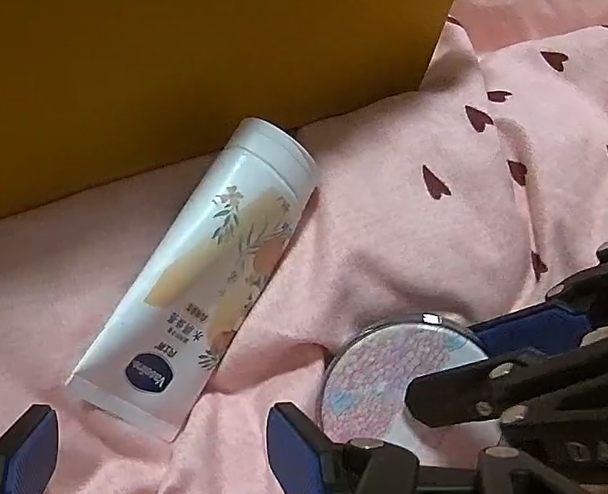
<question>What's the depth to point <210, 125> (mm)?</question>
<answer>Around 223 mm.</answer>
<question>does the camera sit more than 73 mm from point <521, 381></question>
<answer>Yes.</answer>
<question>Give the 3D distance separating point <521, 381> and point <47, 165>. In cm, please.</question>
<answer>Around 15.7 cm.</answer>
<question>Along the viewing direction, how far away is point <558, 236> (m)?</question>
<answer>Around 0.242 m.</answer>
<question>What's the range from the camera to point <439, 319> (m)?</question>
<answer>Around 0.215 m.</answer>
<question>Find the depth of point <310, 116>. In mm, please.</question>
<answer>Around 256 mm.</answer>
